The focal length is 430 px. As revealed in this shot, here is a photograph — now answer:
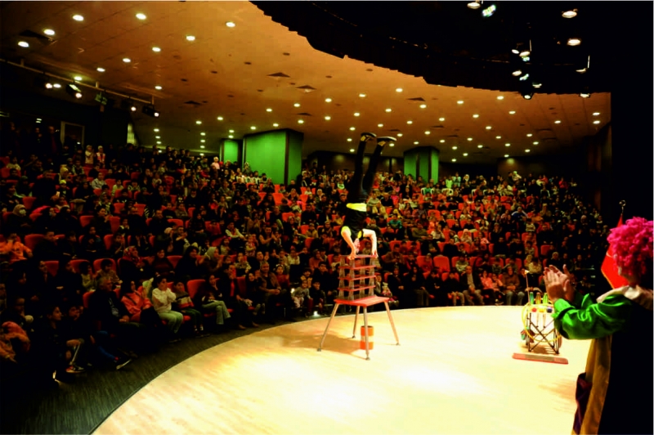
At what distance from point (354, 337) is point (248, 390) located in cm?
207

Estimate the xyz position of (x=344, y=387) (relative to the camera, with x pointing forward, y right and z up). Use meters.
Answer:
(3.73, 0.15, -1.46)

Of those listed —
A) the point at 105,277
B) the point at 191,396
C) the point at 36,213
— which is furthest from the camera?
the point at 36,213

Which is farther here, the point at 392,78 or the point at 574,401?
the point at 392,78

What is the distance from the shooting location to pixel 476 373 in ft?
13.6

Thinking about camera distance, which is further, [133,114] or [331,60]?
[133,114]

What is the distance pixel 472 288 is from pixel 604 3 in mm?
5210

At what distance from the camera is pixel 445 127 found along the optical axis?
1441 centimetres

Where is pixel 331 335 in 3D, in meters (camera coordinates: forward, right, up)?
(5.57, 0.06, -1.52)

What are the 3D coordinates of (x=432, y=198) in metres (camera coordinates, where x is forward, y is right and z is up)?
(14.43, 3.50, 0.64)

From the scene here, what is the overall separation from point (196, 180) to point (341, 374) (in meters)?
7.97

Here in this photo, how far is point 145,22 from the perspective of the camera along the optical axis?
704 centimetres

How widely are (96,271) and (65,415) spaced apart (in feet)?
9.32

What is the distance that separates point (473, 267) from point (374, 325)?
13.3 feet

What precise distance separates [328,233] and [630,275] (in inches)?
313

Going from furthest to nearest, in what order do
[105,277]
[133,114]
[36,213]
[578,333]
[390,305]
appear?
1. [133,114]
2. [390,305]
3. [36,213]
4. [105,277]
5. [578,333]

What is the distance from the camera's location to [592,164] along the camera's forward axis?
15.0m

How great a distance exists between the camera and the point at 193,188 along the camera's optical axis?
10391 millimetres

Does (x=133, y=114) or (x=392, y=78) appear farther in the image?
(x=133, y=114)

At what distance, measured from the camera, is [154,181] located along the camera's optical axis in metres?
9.75

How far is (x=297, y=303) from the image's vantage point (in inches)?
268

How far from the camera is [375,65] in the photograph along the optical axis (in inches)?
313

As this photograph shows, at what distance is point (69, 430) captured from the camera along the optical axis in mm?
2932
